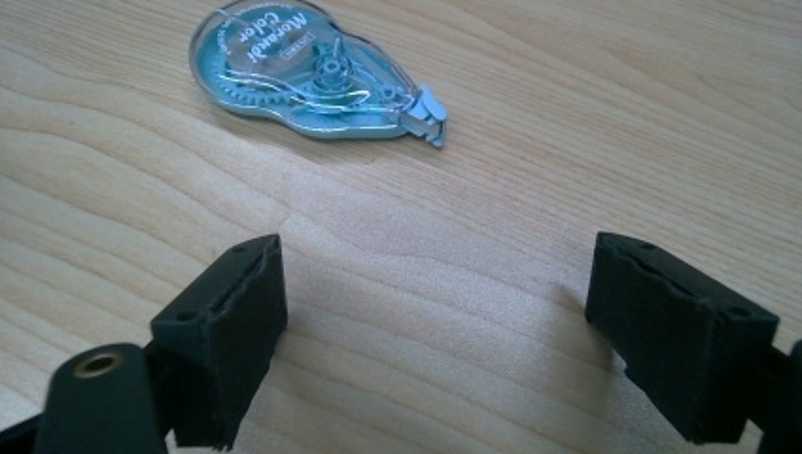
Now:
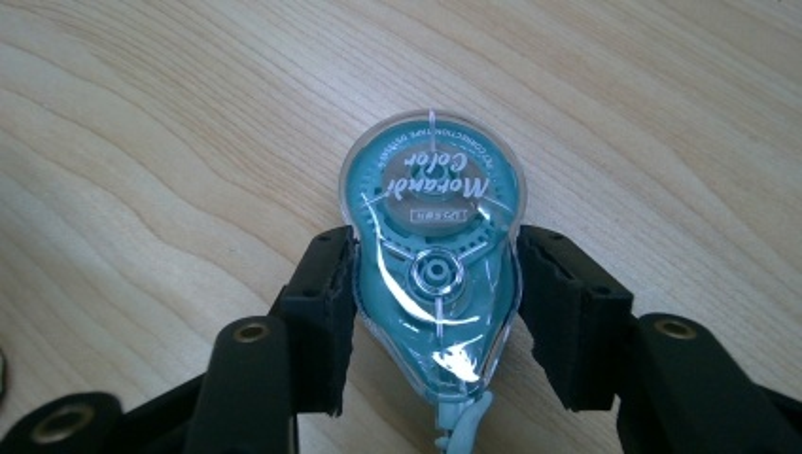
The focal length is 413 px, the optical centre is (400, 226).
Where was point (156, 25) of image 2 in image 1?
out of view
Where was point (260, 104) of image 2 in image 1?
[104, 25]
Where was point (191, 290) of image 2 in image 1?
[26, 157]
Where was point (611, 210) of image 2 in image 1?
[416, 47]
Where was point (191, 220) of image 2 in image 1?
[30, 107]
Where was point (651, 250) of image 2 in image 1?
[452, 66]
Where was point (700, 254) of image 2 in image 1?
[492, 63]
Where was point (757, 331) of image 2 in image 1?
[546, 103]
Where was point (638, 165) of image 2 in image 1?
[433, 18]
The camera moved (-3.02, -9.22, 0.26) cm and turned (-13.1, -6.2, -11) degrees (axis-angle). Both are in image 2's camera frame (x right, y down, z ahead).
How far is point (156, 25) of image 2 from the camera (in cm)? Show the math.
In image 1: out of view, so can't triangulate
Depth by eye: about 15.7 cm
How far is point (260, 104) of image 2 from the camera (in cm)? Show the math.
In image 1: (104, 25)
Lens distortion: small
Corrected for the turn = (104, 25) rotated by (13.1, 6.2, 11) degrees = (181, -146)
Shift in y = -146 - 104 = -250 px
Pixels from centre = -146 - 226 = -372 px
Depth = (focal length * move down - pixels from centre * move ahead) / shift = (413 * (-9.22) - (-372) * 0.26) / (-250) = (-3807.86 - (-96.72)) / (-250) = -3711.14 / (-250) = 14.8 cm
